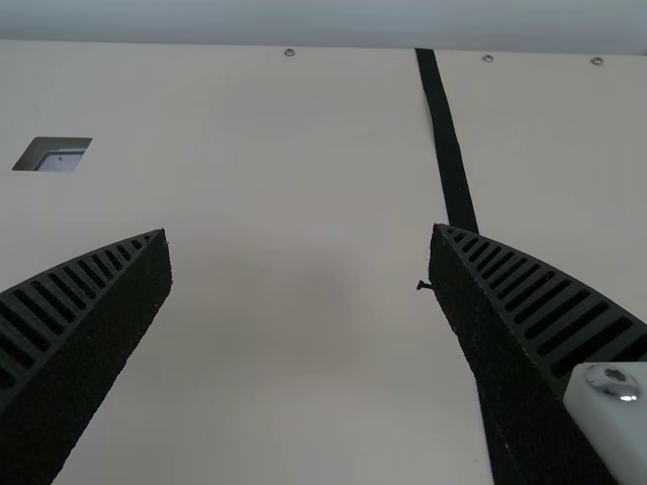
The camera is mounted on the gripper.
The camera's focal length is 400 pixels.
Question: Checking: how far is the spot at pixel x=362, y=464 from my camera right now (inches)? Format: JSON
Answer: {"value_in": 9.3}

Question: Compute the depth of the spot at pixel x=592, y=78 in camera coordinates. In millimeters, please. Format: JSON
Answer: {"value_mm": 480}

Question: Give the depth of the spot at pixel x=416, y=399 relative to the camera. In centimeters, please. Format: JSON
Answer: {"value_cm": 25.7}

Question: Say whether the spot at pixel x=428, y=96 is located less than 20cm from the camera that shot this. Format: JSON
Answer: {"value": false}

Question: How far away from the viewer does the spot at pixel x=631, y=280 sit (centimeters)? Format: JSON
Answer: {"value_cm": 31.1}

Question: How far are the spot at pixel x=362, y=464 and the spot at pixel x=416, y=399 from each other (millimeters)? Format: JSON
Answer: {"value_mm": 52}

